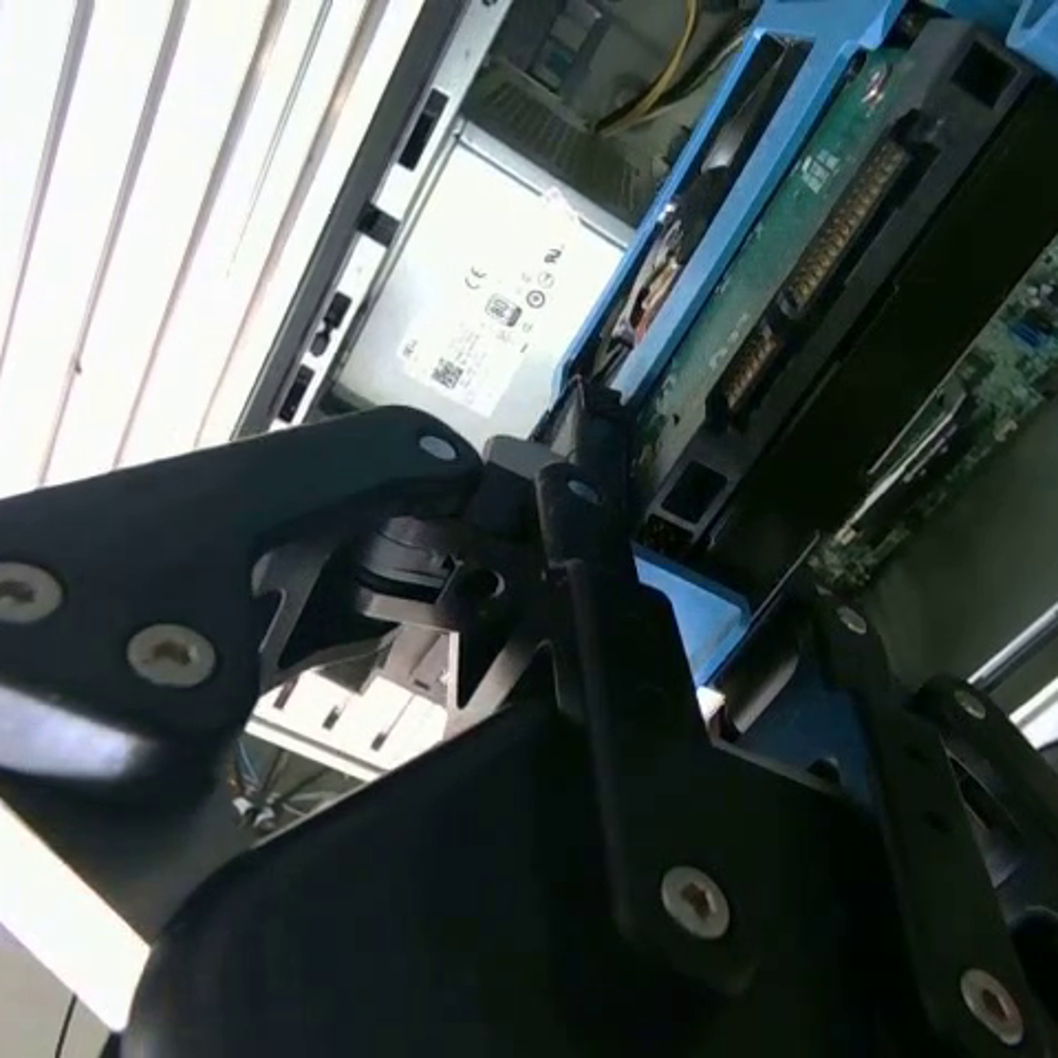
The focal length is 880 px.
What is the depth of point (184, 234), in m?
0.47
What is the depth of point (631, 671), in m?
0.09
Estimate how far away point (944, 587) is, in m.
0.48
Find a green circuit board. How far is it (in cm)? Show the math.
Position in the image: (774, 258)
Edges: (641, 481), (905, 58)
Apparent size = sqrt((905 - 641)^2 + (481 - 58)^2) = 499 px
Actual size: about 6.7 cm
Distance from the camera = focal length * actual size / apparent size = 880 * 6.7 / 499 = 11.8 cm
